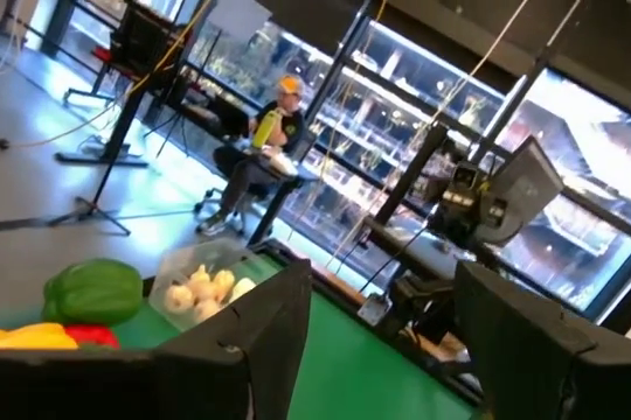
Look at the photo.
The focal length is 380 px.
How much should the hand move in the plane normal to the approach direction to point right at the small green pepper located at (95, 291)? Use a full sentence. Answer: To center the small green pepper located at (95, 291) on the tool axis, the gripper moves 27 centimeters left and 15 centimeters down.
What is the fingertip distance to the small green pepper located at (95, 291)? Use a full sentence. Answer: The separation between the fingertips and the small green pepper located at (95, 291) measures 39 centimeters.
